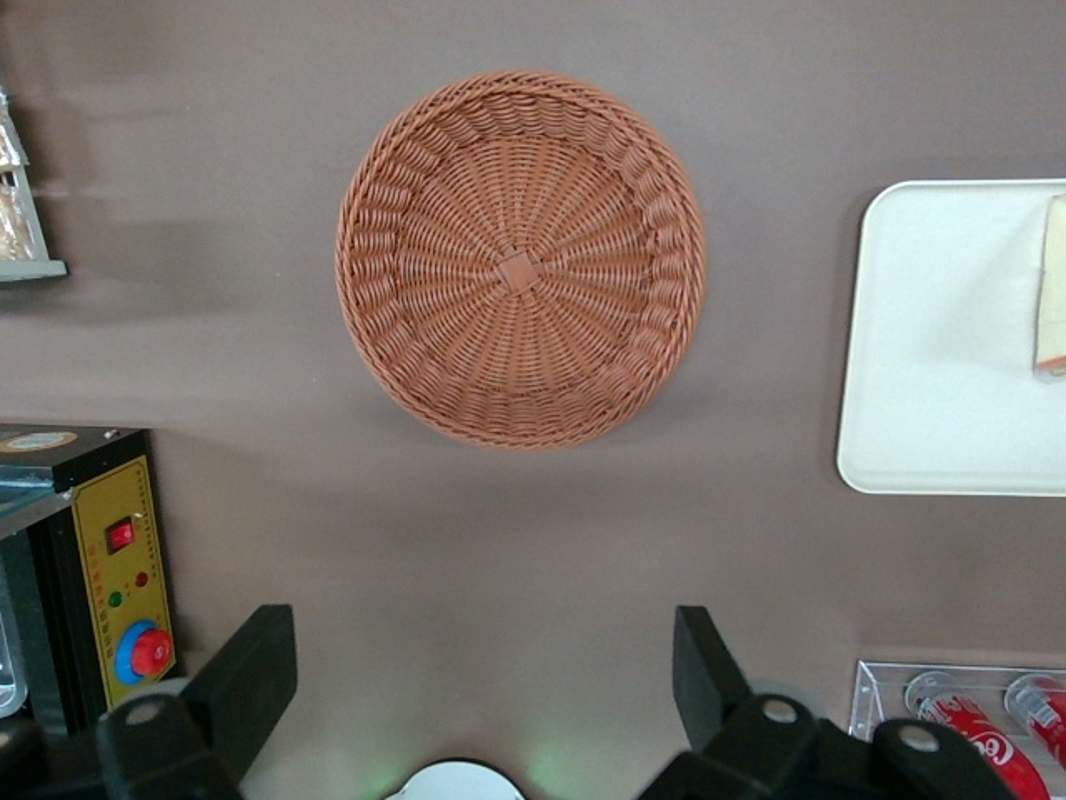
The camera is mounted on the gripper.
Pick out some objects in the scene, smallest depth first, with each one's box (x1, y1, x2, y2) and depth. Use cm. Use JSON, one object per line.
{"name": "round wicker basket", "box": [336, 72, 705, 450], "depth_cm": 54.6}
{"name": "white rectangular tray", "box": [838, 178, 1066, 495], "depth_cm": 55.6}
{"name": "black and yellow machine", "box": [0, 423, 178, 737], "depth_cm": 56.1}
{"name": "white rack", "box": [0, 88, 67, 283], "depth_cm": 56.8}
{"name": "red soda can", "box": [904, 672, 1049, 800], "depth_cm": 61.1}

